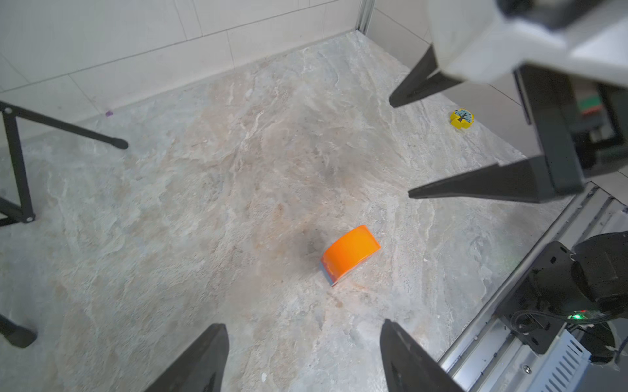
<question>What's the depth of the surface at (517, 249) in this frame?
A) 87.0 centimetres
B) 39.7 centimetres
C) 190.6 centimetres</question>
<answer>B</answer>
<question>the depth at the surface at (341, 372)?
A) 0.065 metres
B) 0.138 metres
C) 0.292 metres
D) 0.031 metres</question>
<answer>C</answer>
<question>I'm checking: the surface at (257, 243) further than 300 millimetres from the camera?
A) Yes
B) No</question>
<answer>A</answer>
